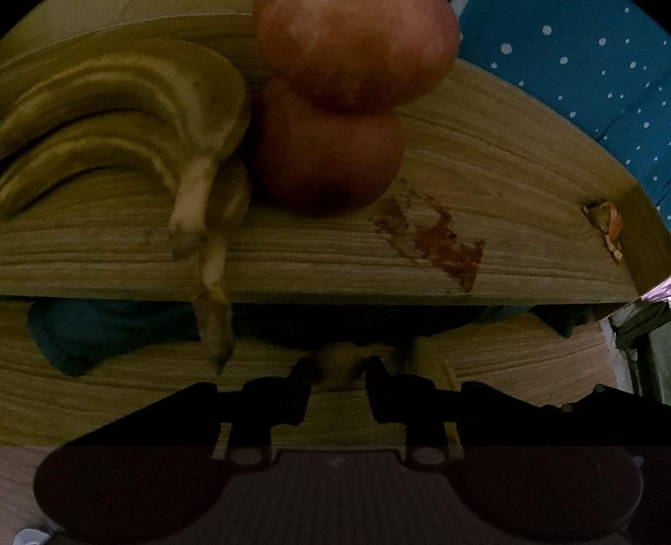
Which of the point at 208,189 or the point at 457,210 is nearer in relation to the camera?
the point at 208,189

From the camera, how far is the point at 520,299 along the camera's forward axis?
156 mm

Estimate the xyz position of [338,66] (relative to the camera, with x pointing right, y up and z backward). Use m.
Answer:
(0.000, 0.055, -0.062)

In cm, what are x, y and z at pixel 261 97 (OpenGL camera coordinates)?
(-2.7, 6.9, -9.3)

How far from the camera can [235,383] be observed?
155mm

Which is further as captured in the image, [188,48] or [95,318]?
[95,318]

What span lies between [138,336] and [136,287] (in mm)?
36

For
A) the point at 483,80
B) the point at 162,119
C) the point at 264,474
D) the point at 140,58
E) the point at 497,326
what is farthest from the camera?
the point at 497,326

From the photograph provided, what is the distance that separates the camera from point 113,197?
110 millimetres

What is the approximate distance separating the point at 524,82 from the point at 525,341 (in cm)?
19.7

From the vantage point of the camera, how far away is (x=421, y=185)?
6.41 inches

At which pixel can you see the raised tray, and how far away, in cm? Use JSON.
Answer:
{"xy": [461, 168], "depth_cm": 18.1}

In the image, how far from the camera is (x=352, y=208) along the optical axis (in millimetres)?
125

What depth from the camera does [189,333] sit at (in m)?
0.144

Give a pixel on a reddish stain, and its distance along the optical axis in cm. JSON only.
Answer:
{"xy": [440, 243], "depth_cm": 14.9}

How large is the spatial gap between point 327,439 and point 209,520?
12.5cm

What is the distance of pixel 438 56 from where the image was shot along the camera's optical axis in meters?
0.064

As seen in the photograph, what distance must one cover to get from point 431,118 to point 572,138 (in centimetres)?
12.8

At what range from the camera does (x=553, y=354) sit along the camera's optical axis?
8.84 inches
